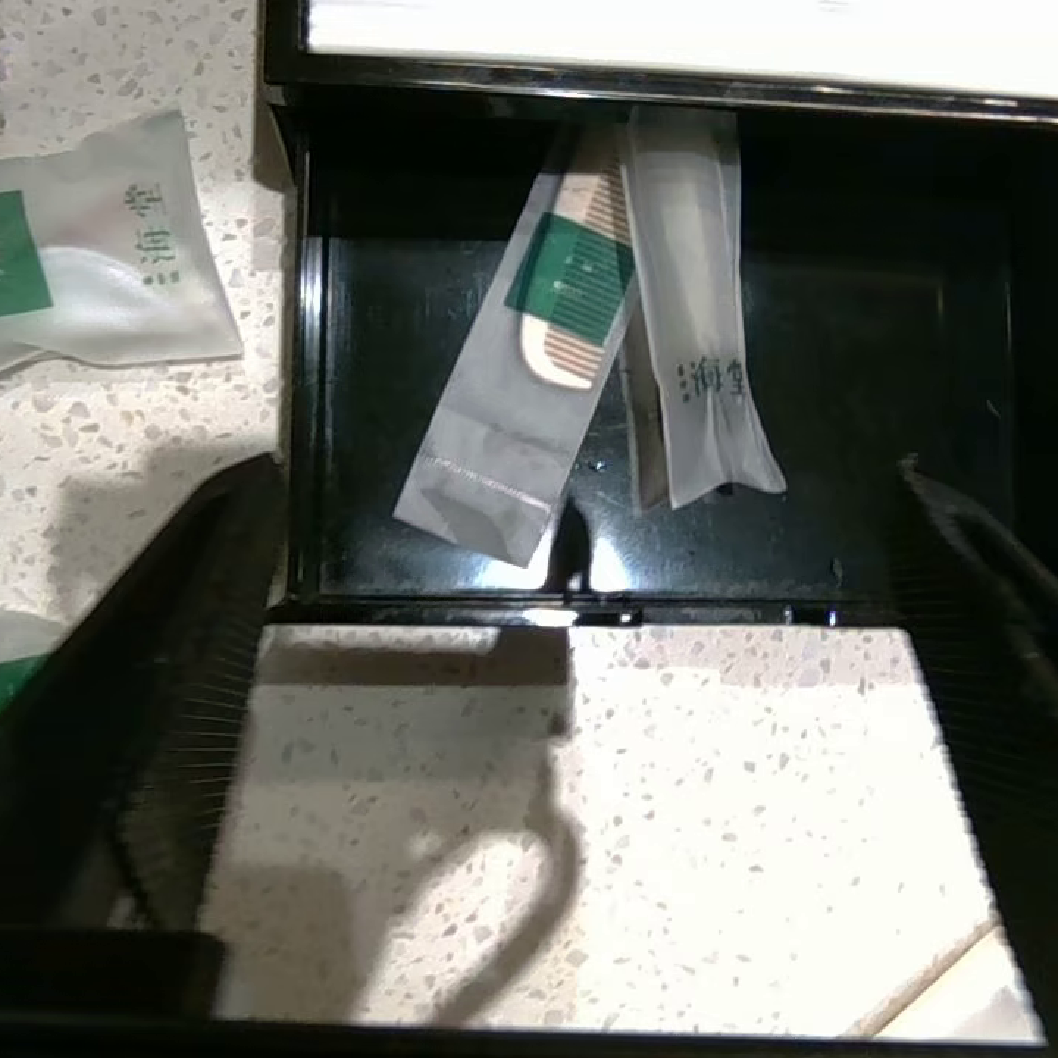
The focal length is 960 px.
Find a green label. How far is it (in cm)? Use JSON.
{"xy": [27, 268], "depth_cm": 23.5}
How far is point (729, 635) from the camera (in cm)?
27.6
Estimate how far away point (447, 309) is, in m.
0.257
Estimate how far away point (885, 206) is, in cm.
27.1
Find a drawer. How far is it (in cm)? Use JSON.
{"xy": [888, 369], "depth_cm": 26.9}
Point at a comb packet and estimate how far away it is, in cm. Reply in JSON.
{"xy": [520, 369], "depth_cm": 25.5}
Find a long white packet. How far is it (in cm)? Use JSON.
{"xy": [700, 340], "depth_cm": 25.3}
